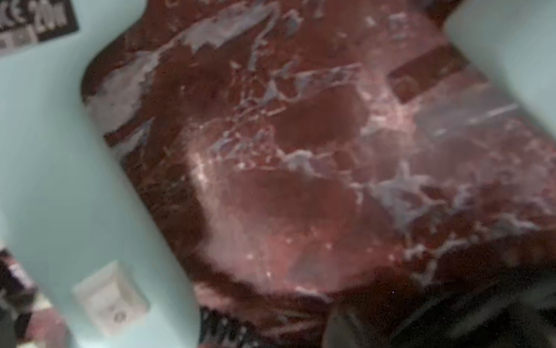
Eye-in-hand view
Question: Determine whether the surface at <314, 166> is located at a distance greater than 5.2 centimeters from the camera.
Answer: yes

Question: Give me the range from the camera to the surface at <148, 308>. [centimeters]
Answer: 9.8 centimeters

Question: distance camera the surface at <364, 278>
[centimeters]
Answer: 13.3 centimeters

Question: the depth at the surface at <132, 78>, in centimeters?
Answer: 10.4 centimeters

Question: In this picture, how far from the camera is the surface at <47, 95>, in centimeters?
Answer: 7.3 centimeters

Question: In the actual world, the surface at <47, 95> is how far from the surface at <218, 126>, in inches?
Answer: 1.8 inches

